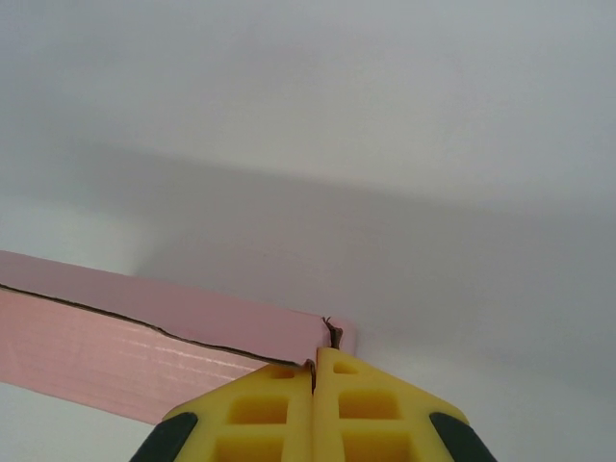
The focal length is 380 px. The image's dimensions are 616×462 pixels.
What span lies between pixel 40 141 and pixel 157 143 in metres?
0.115

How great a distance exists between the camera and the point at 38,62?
0.348 m

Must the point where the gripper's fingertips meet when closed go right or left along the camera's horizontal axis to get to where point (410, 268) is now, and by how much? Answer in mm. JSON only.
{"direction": "right", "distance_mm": 56}

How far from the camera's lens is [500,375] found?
0.185 metres

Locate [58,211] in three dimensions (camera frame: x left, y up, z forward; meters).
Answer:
(0.192, 0.015, 0.285)

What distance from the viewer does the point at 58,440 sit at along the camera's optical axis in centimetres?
22.6

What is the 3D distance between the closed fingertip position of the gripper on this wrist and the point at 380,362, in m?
0.118

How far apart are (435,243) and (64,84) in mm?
340

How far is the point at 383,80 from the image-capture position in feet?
0.841

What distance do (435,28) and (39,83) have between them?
1.122 feet

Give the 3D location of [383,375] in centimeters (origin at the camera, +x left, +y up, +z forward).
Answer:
(-1.5, -3.0, 7.7)

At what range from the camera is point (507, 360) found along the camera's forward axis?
0.613 feet

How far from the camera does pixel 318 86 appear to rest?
0.876 ft

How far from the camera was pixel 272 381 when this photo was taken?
76 millimetres

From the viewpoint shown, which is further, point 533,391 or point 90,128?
point 90,128

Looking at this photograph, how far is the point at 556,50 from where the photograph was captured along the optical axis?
0.235m

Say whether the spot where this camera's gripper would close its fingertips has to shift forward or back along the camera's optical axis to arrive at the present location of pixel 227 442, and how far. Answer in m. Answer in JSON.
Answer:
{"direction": "back", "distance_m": 0.035}

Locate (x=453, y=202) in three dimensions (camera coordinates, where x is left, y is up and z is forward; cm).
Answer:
(-8.4, 1.6, 21.9)

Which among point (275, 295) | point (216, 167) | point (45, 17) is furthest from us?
point (45, 17)

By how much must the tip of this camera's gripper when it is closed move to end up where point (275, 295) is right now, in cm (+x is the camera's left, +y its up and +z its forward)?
(2.1, -0.3, 13.1)

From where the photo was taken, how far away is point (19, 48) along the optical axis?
0.361m

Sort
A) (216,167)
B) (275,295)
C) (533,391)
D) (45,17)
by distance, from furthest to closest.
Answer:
1. (45,17)
2. (216,167)
3. (275,295)
4. (533,391)

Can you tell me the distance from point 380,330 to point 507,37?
8.20 inches

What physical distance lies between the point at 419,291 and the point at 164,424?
0.168m

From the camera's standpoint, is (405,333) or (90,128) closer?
(405,333)

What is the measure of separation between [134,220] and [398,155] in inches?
7.36

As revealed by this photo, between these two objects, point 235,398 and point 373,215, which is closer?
point 235,398
